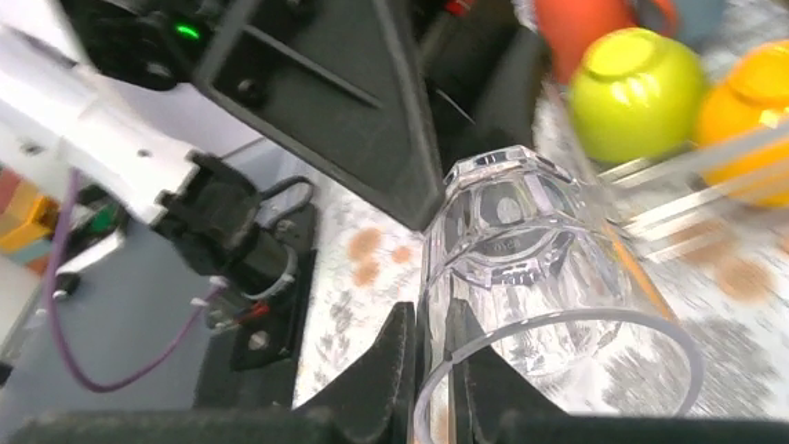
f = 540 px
The lime-green bowl near <639, 84> has a depth from the camera of 0.375 m.
The real-world width of the lime-green bowl near <639, 84> is close to 0.095 m.
